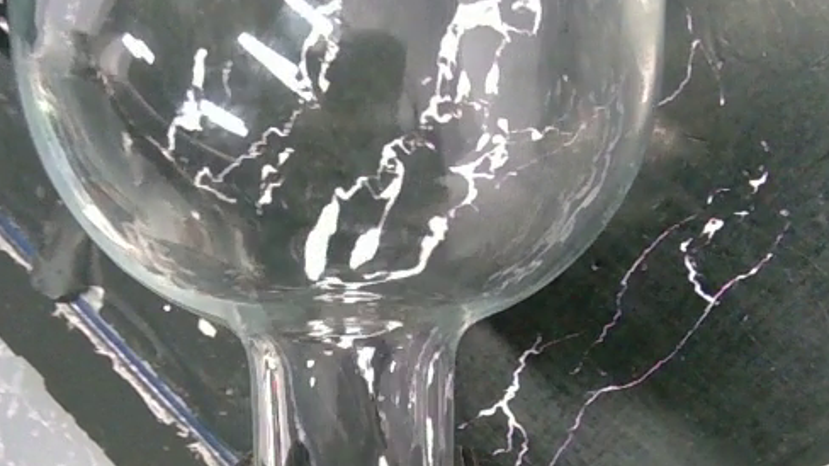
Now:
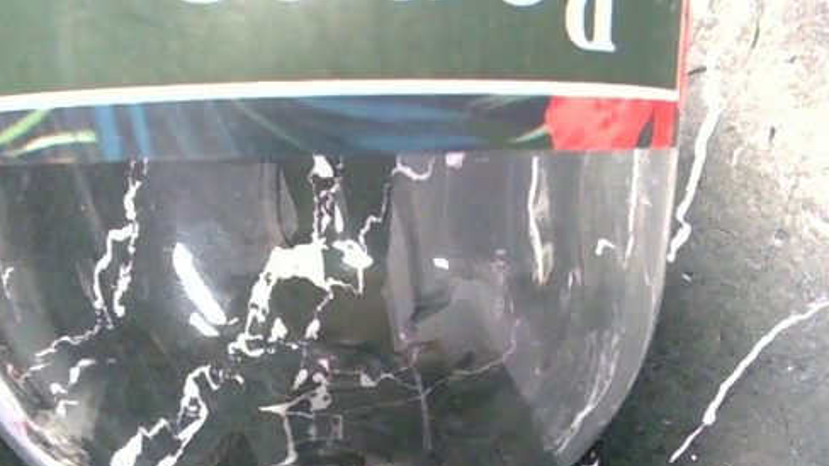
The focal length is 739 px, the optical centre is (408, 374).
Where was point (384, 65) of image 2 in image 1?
out of view
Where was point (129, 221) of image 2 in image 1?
out of view
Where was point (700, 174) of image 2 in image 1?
out of view
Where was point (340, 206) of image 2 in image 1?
out of view
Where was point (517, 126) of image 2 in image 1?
out of view
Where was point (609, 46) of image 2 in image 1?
out of view
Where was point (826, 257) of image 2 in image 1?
out of view
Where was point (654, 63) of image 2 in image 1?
out of view
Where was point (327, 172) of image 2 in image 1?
out of view
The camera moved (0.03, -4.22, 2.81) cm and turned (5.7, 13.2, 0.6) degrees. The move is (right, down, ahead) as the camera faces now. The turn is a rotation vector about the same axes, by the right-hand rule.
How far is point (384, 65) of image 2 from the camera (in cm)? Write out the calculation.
Match in image 1: out of view, so can't triangulate
Depth by eye ≈ 6.0 cm
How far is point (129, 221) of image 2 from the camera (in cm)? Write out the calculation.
Match in image 1: out of view, so can't triangulate
Depth by eye ≈ 6.5 cm
